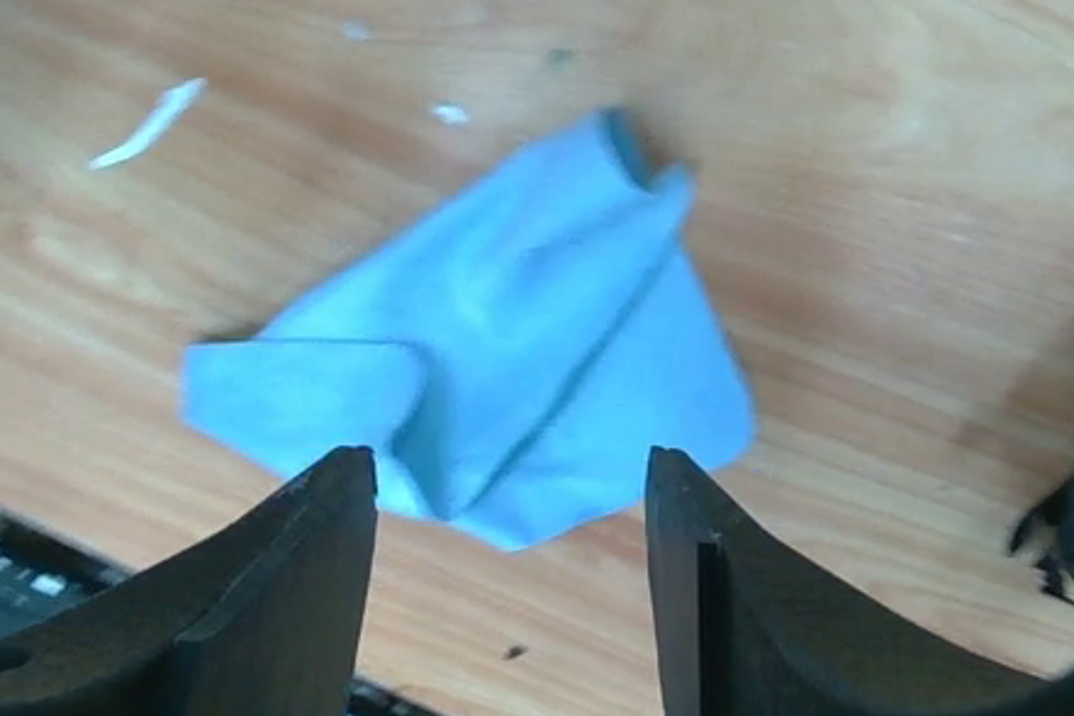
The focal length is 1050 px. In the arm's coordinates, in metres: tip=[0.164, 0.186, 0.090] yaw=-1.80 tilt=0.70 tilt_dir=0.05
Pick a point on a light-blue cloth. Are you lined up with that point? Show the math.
Light-blue cloth: at (502, 351)
Where the gripper would land if lowered vertically: (605, 366)
Error right in the picture ≈ -0.023 m
Error up in the picture ≈ 0.002 m
Picture right, in the arm's axes = (cos(yaw), sin(yaw)) = (cos(-1.80), sin(-1.80)) = (-0.227, -0.974)
Picture up, in the arm's axes = (-sin(yaw), cos(yaw)) = (0.974, -0.227)
Move = error right × picture right + error up × picture up = -0.023 × (-0.227, -0.974) + 0.002 × (0.974, -0.227) = (0.007, 0.022) m
Target = tip + move = (0.164, 0.186) + (0.007, 0.022) = (0.171, 0.208) m
Distance to move = √(0.007² + 0.022²) = 0.023 m
Lined up (within 0.02 m)? 0.023 ≥ 0.02, so no
